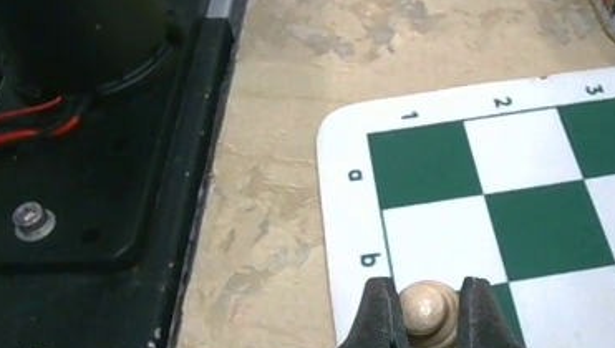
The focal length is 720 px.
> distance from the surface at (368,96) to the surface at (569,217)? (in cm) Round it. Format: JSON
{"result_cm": 10}
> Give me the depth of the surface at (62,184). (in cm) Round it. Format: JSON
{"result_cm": 27}
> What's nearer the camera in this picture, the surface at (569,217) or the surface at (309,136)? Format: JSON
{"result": "surface at (569,217)"}
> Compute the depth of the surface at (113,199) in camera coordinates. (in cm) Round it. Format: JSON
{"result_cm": 26}
